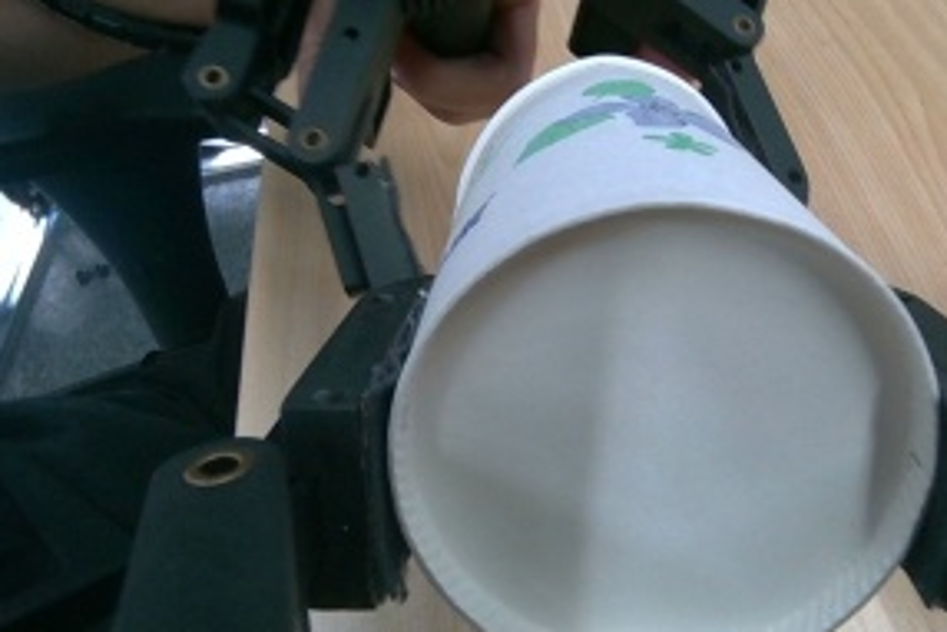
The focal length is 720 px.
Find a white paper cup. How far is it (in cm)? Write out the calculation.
Location: (663, 425)
Opposite edges: (445, 589), (818, 223)
Size in pixels = sqrt((818 - 445)^2 + (589 - 223)^2) = 523 px
True size ≈ 5.5 cm
Distance from the camera = focal length * true size / size in pixels = 720 * 5.5 / 523 = 7.6 cm
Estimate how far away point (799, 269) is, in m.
0.072
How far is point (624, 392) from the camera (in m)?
0.076
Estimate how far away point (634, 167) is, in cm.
7.6
